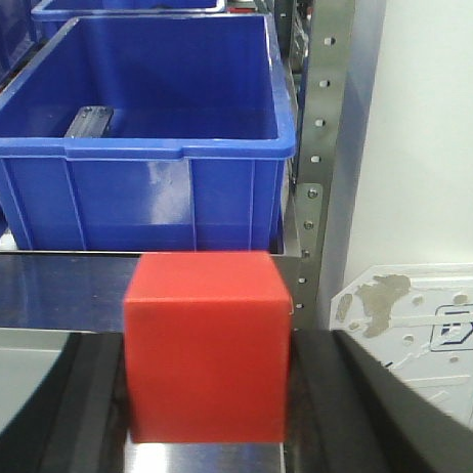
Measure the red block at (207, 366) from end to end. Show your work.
Real size ~ 4.7 cm
Opposite edges: (207, 252), (207, 441)
Apparent size = 441 - 252 = 189 px
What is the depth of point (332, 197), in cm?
90.2
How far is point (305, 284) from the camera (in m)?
0.775
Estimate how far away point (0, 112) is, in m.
0.591
